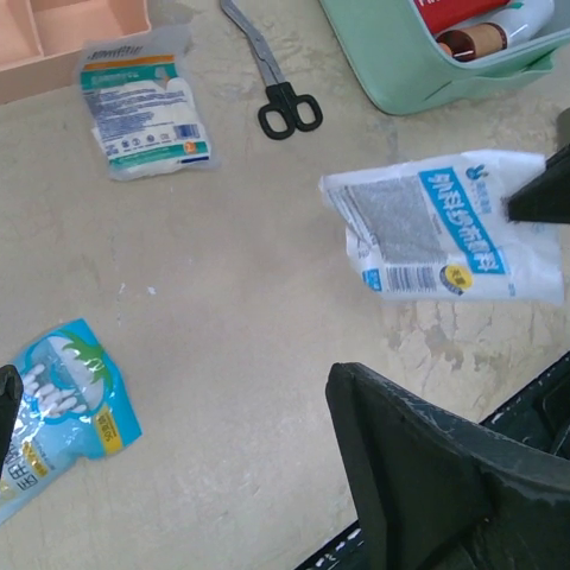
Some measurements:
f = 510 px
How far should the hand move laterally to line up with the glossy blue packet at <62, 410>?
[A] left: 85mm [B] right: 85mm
A
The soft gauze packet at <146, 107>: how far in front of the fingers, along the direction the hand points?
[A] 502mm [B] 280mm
B
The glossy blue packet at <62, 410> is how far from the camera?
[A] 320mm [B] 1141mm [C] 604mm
A
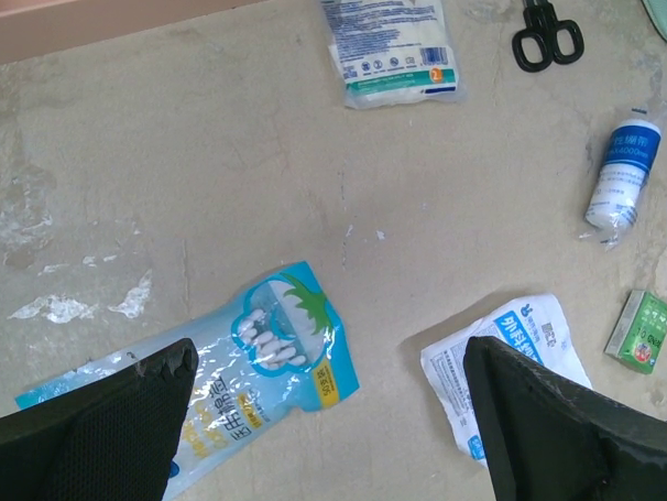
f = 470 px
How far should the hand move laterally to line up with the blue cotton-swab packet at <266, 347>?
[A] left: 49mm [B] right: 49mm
A
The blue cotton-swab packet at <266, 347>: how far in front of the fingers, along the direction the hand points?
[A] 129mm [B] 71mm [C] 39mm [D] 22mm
B
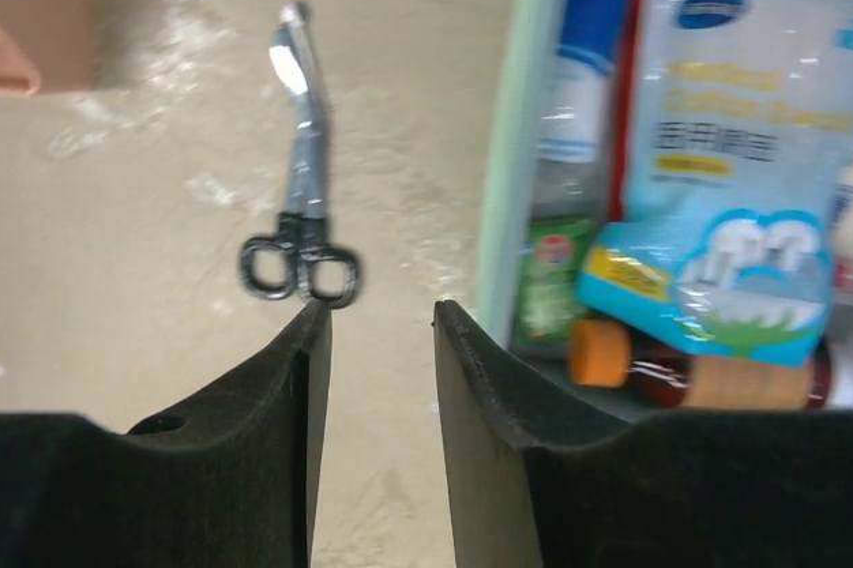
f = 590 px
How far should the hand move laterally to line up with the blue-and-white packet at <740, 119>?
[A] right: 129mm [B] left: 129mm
A
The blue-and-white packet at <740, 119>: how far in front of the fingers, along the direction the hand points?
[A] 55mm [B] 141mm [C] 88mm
C
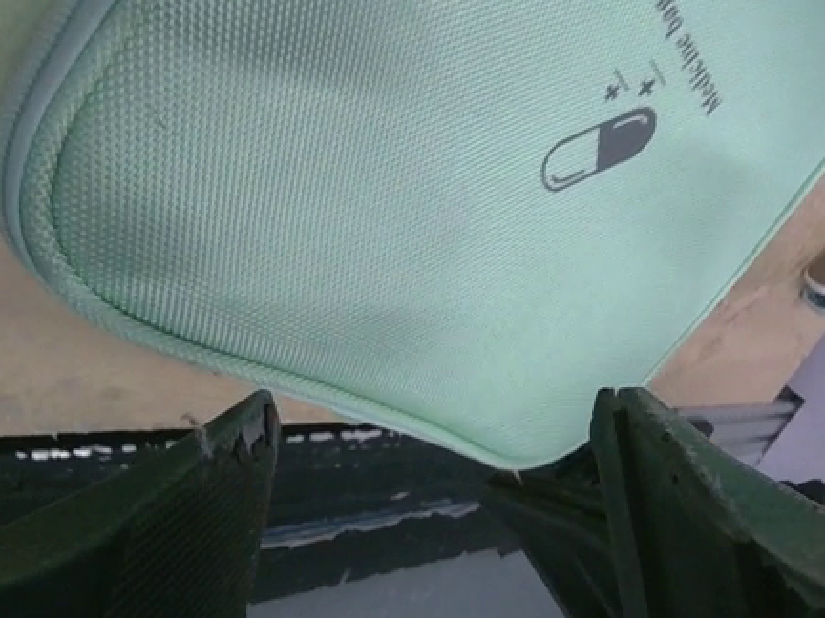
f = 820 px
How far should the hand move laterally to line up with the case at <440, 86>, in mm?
left: 5mm
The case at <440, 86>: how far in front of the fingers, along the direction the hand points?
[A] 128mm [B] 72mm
B
